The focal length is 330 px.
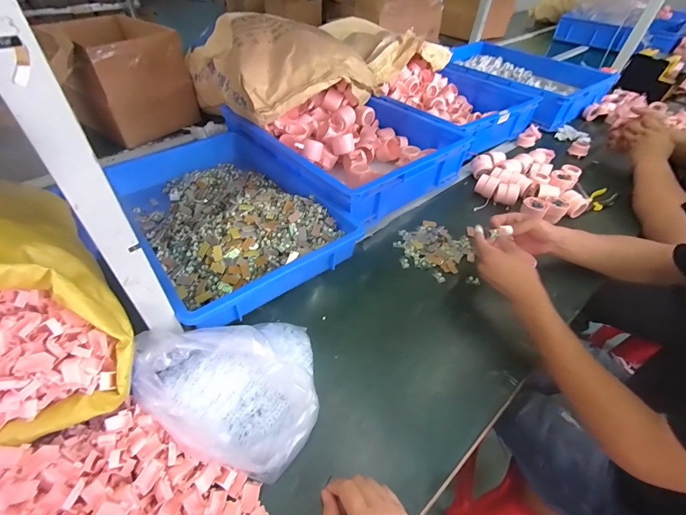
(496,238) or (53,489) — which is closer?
(53,489)

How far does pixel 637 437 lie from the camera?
448 millimetres

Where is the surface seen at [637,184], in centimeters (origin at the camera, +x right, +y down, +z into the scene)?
(75.6, -18.6, 89.9)

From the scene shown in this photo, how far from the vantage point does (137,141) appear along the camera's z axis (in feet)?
3.281

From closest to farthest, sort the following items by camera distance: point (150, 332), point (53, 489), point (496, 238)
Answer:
point (53, 489) < point (150, 332) < point (496, 238)

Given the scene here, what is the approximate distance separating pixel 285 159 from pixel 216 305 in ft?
1.457

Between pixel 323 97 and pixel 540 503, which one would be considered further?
pixel 323 97

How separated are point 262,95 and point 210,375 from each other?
0.666m

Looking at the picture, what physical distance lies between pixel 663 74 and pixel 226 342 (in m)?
1.880

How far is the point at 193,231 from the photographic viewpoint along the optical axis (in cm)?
67.1

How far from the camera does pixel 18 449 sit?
0.345 meters

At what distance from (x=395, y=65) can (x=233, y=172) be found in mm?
598

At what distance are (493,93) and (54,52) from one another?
1398mm

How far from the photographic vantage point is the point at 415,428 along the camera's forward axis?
1.573ft

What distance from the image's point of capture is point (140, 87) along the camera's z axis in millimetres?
944

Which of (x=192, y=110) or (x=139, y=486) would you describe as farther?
(x=192, y=110)

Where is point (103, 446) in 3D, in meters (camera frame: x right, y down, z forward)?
(-0.295, 0.232, 0.383)

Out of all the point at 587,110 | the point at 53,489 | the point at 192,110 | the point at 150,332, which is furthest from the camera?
the point at 587,110

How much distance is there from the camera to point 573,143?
43.33 inches

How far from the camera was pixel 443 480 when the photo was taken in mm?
433

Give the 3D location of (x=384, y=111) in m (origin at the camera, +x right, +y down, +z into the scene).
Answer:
(0.121, -0.438, 1.016)

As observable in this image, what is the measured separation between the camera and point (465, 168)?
0.973m

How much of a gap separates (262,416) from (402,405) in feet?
0.697
